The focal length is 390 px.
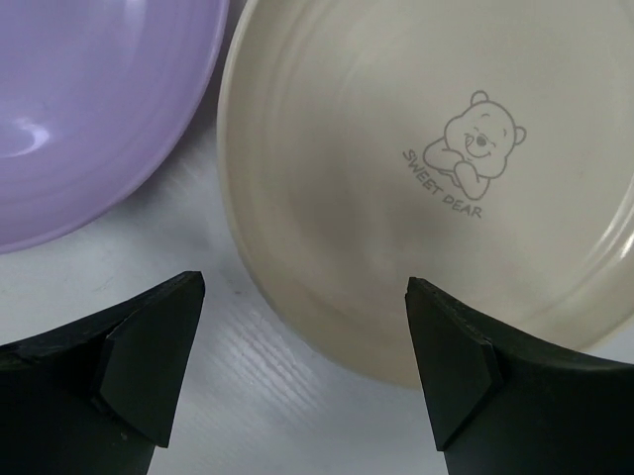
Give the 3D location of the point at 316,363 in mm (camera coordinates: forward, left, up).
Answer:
(187, 0, -59)

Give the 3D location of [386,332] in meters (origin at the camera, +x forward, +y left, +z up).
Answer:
(0.182, -0.033, -0.043)

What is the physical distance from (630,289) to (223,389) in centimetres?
19.6

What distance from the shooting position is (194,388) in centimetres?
18.3

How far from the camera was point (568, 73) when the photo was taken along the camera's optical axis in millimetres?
158

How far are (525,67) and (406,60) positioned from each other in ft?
0.164

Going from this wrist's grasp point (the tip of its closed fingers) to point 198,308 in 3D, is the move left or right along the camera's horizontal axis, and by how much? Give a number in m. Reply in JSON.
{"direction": "left", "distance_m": 0.040}

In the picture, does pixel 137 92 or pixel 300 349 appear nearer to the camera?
pixel 137 92

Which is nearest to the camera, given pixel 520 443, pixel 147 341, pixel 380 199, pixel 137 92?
pixel 520 443

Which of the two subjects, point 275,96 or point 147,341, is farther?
point 275,96

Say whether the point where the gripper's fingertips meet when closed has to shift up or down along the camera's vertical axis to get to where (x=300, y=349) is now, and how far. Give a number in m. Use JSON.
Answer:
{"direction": "down", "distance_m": 0.035}

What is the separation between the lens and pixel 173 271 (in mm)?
166

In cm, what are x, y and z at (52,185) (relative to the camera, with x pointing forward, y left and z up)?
(14.1, 9.7, 2.0)

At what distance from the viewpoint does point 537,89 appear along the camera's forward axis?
15.9 centimetres

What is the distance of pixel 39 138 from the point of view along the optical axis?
142mm

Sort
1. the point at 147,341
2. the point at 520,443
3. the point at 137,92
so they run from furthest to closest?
the point at 137,92
the point at 147,341
the point at 520,443

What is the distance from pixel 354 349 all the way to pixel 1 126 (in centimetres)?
16.2

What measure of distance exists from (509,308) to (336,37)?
5.74 inches

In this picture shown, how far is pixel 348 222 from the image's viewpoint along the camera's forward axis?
0.167 m

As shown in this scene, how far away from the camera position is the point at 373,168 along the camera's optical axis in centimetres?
16.1

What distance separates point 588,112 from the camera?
164 millimetres

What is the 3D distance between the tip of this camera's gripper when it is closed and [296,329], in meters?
0.021

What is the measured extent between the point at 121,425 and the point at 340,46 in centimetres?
14.1

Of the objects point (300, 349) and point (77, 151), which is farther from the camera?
point (300, 349)

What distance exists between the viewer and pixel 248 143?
0.478 ft

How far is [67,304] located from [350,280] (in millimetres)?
122

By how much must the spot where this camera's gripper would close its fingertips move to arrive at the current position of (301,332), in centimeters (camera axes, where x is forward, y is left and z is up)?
(0.9, 0.0, -2.1)
